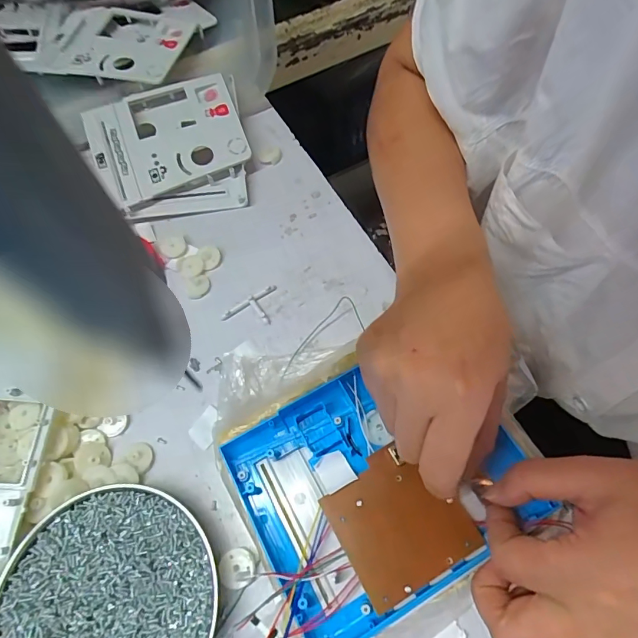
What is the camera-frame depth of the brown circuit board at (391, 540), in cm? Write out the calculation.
Edge pixels: (368, 458), (446, 572)
Actual size across the view ≈ 8.2 cm
Apparent size = sqrt((446 - 368)^2 + (572 - 458)^2) = 138 px
Focal length ≈ 430 px
Depth = focal length * actual size / apparent size = 430 * 8.2 / 138 = 25.6 cm
